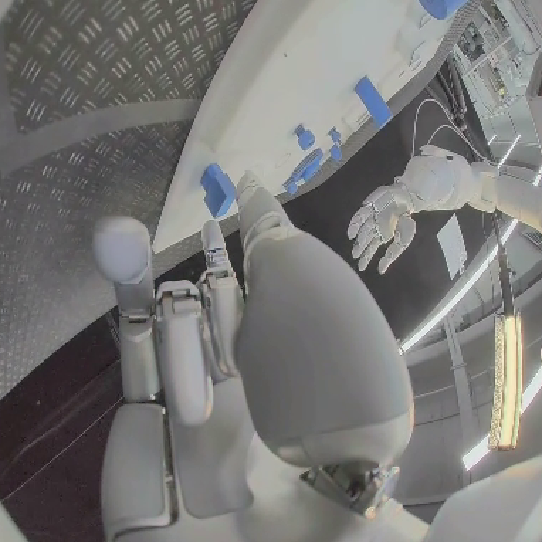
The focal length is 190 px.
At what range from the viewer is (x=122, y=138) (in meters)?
0.06

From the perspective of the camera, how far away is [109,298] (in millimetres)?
168

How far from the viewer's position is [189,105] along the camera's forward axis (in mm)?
77

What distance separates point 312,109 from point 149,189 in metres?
0.13

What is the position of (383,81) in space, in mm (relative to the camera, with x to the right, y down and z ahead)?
(147, -192, 173)

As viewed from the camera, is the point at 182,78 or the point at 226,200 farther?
the point at 226,200

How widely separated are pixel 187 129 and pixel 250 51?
0.05 m

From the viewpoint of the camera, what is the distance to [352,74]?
10.6cm

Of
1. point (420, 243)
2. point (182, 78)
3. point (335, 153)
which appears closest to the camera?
point (182, 78)

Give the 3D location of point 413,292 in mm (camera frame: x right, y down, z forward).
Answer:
(943, 125, 1065)

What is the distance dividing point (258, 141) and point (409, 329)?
144.6cm

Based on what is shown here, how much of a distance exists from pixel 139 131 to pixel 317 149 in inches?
10.60

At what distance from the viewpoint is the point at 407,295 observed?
1.08 meters

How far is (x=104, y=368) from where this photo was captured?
18.75 inches

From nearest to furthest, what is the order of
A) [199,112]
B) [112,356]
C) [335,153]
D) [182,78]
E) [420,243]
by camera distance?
[182,78], [199,112], [335,153], [112,356], [420,243]

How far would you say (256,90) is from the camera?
0.07 metres

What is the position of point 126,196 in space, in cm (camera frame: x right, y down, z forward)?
(-8.6, -3.5, 9.1)

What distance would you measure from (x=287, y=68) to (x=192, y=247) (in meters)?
0.23

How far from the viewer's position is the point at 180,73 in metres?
0.06

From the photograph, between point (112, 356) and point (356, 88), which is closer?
point (356, 88)

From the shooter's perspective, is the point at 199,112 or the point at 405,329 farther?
the point at 405,329

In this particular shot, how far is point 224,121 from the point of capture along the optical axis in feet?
0.28

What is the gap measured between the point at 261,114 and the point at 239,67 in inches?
1.18
